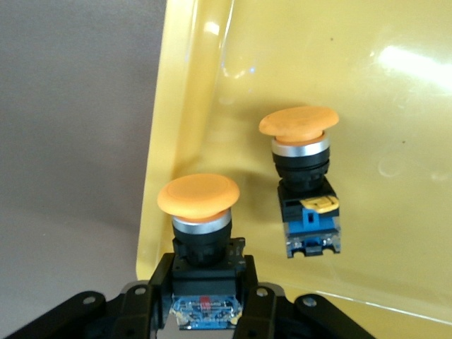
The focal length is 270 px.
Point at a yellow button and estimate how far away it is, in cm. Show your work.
Location: (195, 197)
Edges: (157, 197), (238, 197)
Apparent size = 238 - 157 = 81 px
Physical size: about 3.8 cm
Distance from the camera = focal length * physical size / apparent size = 270 * 3.8 / 81 = 12.7 cm
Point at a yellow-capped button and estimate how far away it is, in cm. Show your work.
Location: (297, 125)
Edges: (261, 132), (337, 117)
Apparent size = sqrt((337 - 261)^2 + (132 - 117)^2) = 77 px
Physical size: about 3.9 cm
Distance from the camera = focal length * physical size / apparent size = 270 * 3.9 / 77 = 13.7 cm
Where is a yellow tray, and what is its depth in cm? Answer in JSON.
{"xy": [242, 60], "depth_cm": 14.7}
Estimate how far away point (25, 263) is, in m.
0.221
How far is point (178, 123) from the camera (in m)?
0.136
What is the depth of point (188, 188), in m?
0.132
